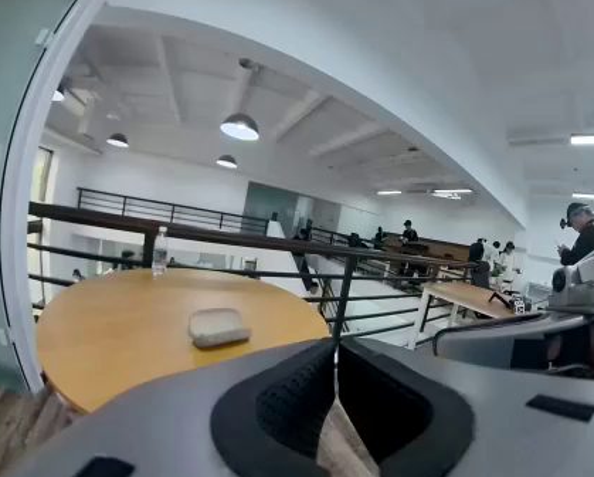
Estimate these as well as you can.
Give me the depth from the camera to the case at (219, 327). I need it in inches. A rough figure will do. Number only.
23

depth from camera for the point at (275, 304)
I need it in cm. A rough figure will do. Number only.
93

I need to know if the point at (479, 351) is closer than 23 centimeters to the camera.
Yes

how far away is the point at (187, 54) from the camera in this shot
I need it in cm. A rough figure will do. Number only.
299

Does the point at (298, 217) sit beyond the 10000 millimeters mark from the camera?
No

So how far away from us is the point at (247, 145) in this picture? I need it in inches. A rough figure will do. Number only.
256

